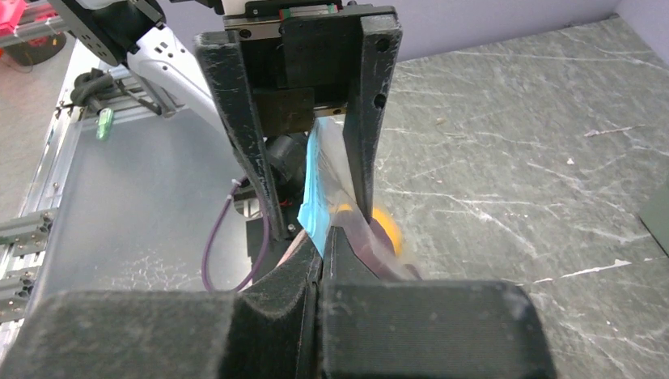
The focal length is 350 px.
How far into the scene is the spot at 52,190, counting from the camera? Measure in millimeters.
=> Around 718 millimeters.
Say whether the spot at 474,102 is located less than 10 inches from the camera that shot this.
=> No.
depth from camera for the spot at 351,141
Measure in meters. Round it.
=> Around 0.22 meters.
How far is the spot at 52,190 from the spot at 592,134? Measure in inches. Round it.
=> Around 41 inches.
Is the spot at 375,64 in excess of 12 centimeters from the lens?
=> Yes.
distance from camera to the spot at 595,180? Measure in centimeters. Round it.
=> Around 56 centimeters.
